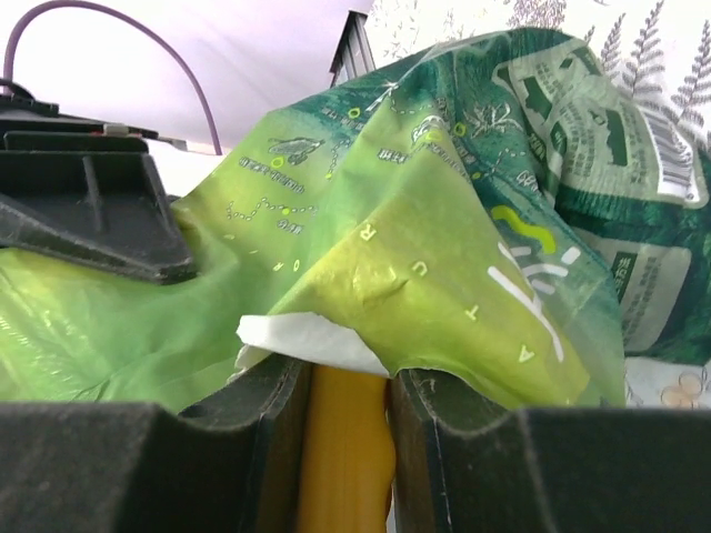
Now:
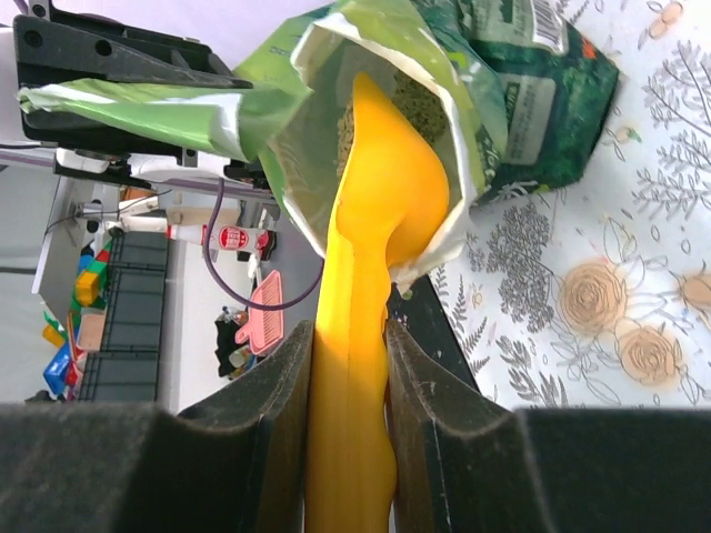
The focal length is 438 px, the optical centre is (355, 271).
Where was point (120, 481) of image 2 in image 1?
on the gripper
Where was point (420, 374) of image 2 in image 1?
on the gripper
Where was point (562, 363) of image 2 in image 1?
out of view
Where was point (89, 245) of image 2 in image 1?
hidden
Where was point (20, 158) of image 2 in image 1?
hidden
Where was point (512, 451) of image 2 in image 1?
on the gripper
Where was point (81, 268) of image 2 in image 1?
hidden
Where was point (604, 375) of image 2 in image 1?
out of view
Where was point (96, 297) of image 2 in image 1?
hidden
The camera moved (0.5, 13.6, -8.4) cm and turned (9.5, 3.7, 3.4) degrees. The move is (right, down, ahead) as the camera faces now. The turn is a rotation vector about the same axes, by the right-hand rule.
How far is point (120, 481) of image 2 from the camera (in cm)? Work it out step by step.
In image 1: it moves with the camera, so can't triangulate
Depth ~ 3.1 cm
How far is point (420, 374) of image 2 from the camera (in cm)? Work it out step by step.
In image 1: it moves with the camera, so can't triangulate
Depth ~ 9.4 cm
